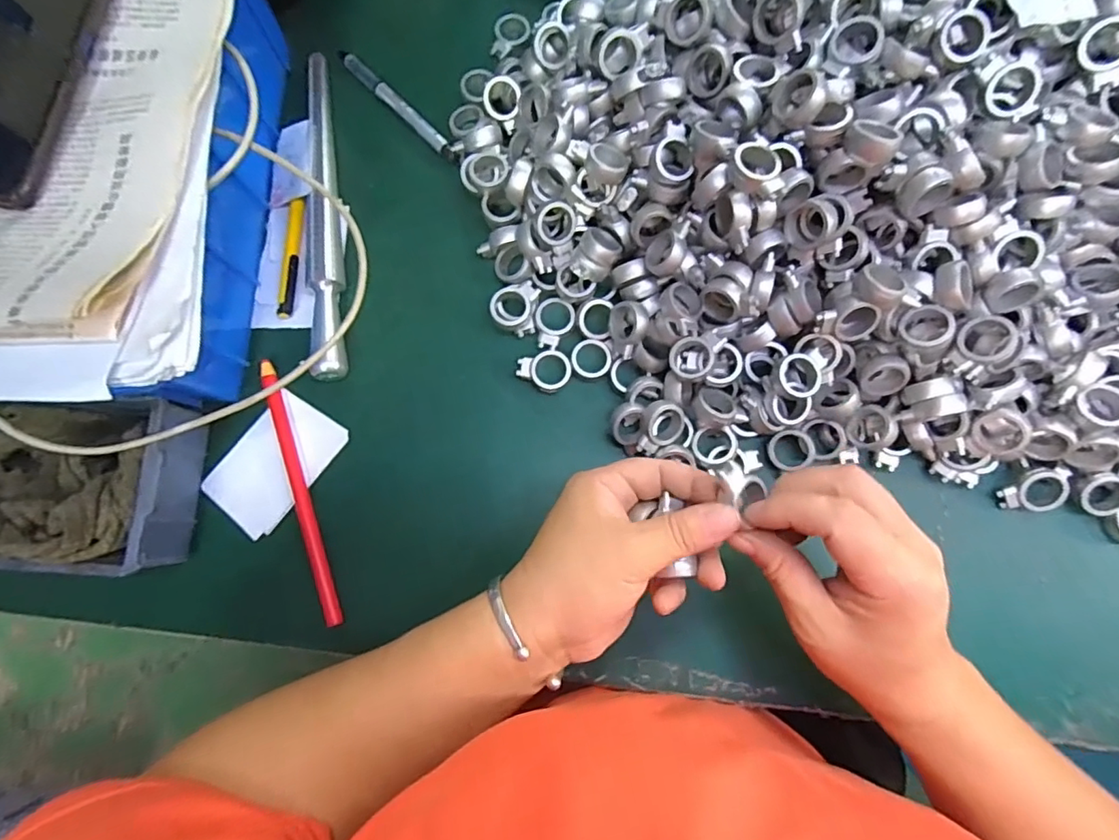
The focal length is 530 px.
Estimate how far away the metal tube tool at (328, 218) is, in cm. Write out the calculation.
Opposite edges: (322, 54), (330, 380)
Actual size across the view: about 21.7 cm
Size in the image = sqrt((330 - 322)^2 + (380 - 54)^2) = 326 px
Depth = focal length * actual size / size in the image = 530 * 21.7 / 326 = 35.3 cm
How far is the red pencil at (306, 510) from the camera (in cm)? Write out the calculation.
Opposite edges: (264, 360), (335, 627)
Actual size across the view: about 16.9 cm
Size in the image = sqrt((335 - 264)^2 + (627 - 360)^2) = 276 px
Depth = focal length * actual size / size in the image = 530 * 16.9 / 276 = 32.5 cm
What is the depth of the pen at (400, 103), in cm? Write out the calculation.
Opposite edges: (341, 52), (455, 159)
Actual size across the view: about 11.0 cm
Size in the image = sqrt((455 - 341)^2 + (159 - 52)^2) = 156 px
Depth = focal length * actual size / size in the image = 530 * 11.0 / 156 = 37.4 cm
